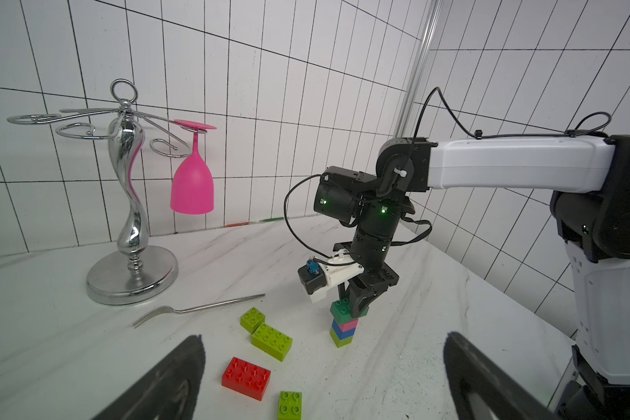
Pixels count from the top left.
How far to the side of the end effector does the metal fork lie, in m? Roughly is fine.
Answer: left 0.27 meters
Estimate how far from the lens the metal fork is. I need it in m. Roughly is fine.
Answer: 0.43 meters
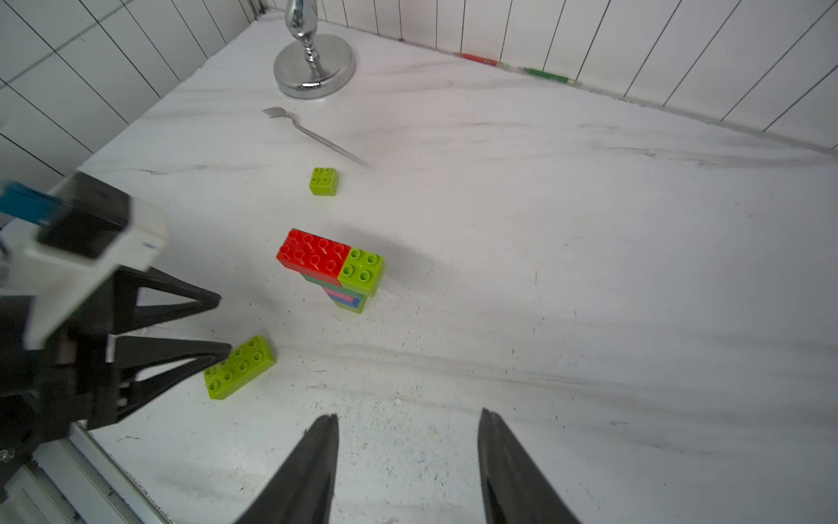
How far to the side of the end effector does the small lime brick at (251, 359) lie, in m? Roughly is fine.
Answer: left 0.16 meters
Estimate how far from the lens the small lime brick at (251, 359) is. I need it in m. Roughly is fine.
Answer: 0.31 meters
